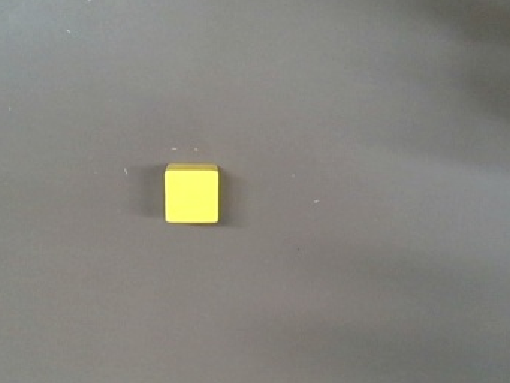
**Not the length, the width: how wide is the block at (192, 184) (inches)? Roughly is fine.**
2 in

